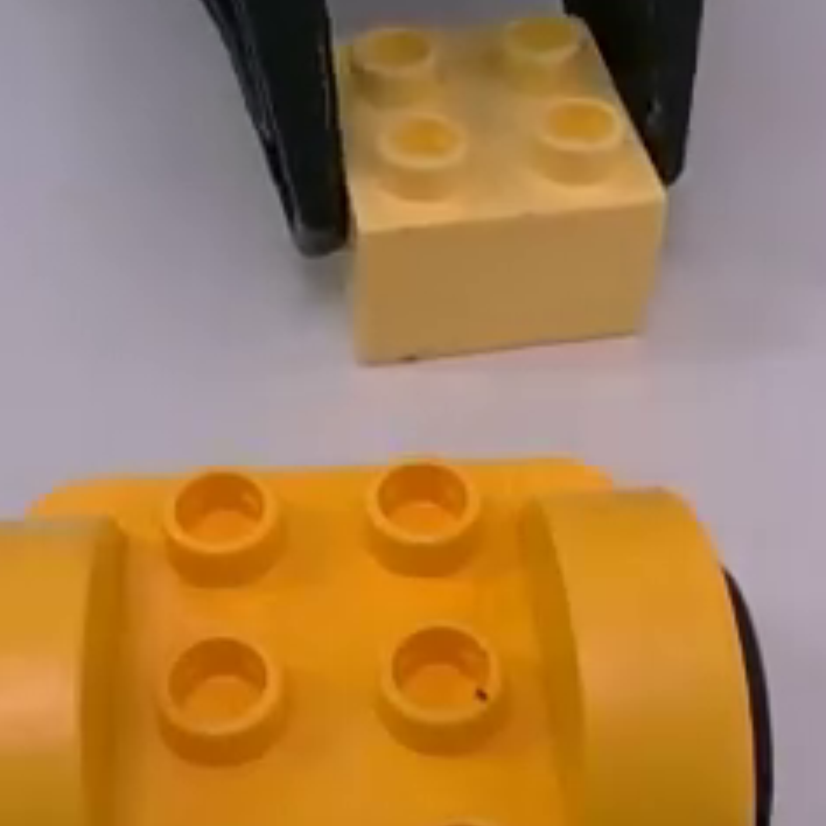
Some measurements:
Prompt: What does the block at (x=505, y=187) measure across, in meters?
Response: 0.031 meters

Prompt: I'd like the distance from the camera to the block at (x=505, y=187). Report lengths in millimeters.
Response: 140 millimeters

